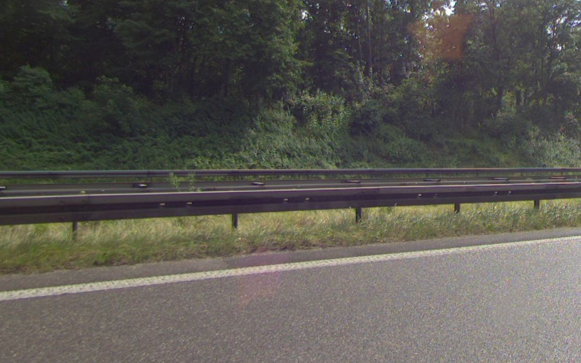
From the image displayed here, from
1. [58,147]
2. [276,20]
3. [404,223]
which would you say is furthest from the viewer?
[276,20]

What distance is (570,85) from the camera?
47975 mm

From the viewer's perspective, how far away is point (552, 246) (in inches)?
289

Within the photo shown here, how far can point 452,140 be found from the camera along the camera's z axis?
39714 millimetres

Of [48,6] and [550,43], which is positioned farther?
[550,43]

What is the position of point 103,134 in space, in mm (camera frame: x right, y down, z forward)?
(-9836, -2497, 31211)

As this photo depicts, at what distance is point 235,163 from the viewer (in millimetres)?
31984

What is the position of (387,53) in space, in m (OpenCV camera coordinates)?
(10.01, -12.74, 55.16)

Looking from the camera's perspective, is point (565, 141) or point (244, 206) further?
point (565, 141)

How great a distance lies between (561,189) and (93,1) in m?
37.7

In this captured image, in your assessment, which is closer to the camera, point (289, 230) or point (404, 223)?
point (289, 230)

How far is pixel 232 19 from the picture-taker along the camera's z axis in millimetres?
32774

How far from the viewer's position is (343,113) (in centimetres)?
3856

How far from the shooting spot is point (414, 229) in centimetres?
823

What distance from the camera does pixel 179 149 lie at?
31.8 metres

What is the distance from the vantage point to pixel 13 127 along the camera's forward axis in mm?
30109

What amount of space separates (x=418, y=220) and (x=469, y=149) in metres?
33.5

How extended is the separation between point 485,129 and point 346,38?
51.5ft

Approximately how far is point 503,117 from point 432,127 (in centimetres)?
945

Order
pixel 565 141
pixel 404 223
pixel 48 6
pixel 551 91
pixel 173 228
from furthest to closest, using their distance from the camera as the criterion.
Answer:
pixel 551 91 > pixel 565 141 > pixel 48 6 > pixel 404 223 > pixel 173 228

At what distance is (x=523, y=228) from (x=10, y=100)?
29856mm

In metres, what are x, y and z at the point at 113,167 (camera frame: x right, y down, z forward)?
(-7.95, -0.70, 26.68)

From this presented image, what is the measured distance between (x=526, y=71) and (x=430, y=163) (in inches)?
1055
